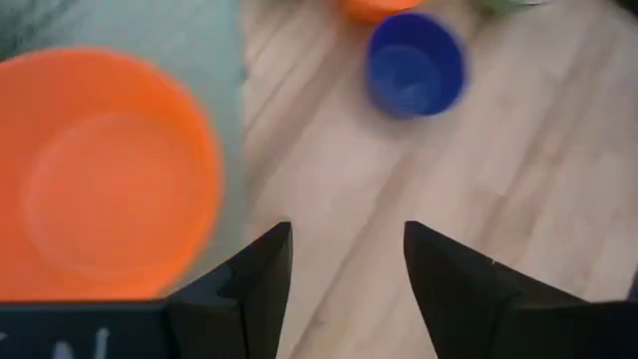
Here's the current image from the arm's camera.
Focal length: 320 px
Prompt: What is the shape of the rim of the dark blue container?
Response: The rim of the dark blue container is round.

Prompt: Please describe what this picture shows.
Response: The picture shows a blurry view past two black gripper fingers of a pale wooden surface with a small blue bowl on it, a large orange bowl on a grey-green area at the left, and parts of other small objects at the top edge.

Prompt: How far back from the spot at pixel (x=233, y=293) is the spot at pixel (x=77, y=191) along the optical axis? Tell me briefly.
Response: Something like 4.4 in.

Prompt: Judging by depth only, is the spot at pixel (x=422, y=157) nearer to the viewer than the orange mini bowl @ (x=100, y=179)? (Y/N)
Response: N

Prompt: Depth estimate for the spot at pixel (x=302, y=290), please. Tell me briefly.
Response: It's 13.0 in away.

Prompt: Depth-wise, the spot at pixel (x=506, y=151) or the spot at pixel (x=131, y=73): which comes first? Tell me briefly.
Response: The nearer one is the spot at pixel (x=131, y=73).

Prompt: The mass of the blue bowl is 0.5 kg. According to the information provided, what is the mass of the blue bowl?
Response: 0.5 kg

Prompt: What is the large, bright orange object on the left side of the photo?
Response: It is an orange bowl.

